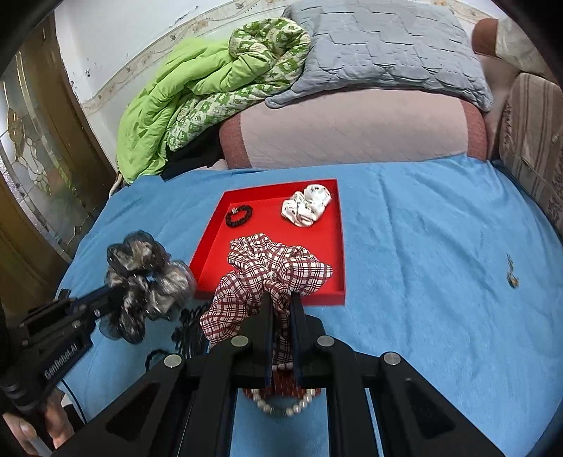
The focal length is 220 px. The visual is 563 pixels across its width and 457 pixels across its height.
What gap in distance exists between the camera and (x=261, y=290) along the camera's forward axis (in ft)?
0.404

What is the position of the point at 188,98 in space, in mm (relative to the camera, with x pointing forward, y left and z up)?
(545, 292, 472)

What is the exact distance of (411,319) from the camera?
0.218 meters

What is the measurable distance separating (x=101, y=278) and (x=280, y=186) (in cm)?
48.5

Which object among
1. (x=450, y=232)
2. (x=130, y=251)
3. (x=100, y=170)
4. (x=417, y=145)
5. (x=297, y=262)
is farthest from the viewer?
(x=100, y=170)

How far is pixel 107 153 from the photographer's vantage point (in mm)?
875

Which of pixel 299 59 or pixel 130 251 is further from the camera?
pixel 299 59

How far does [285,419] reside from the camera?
0.580ft

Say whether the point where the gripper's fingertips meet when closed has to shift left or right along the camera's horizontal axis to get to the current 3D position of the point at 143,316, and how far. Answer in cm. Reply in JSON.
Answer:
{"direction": "left", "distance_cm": 11.8}

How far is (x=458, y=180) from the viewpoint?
346mm

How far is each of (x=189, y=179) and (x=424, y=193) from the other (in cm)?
61.9

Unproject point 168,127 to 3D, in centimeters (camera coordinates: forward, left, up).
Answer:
(58.8, 37.1, 39.1)

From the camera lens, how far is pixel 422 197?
0.341 m

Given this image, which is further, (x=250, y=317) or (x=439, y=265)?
(x=439, y=265)

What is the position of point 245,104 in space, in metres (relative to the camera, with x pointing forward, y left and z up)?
(0.490, 0.088, 0.370)

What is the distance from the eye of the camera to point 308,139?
494 millimetres

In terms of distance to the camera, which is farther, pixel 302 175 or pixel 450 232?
pixel 302 175

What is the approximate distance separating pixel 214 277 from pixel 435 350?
33.5 centimetres

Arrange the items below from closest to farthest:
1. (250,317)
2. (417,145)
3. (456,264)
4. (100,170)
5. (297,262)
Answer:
(250,317), (297,262), (456,264), (417,145), (100,170)

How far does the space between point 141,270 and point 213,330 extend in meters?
0.093

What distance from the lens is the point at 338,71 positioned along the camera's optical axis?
371 millimetres

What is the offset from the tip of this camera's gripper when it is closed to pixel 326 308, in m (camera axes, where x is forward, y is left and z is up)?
(0.134, -0.060, -0.047)

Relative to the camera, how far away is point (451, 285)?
0.729 feet

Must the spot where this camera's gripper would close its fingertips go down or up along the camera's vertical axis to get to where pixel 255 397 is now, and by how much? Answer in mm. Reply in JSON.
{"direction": "down", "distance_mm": 130}

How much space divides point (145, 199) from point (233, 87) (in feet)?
1.395

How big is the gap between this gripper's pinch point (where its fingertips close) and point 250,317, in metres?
0.034

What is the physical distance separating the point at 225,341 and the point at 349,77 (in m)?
0.554
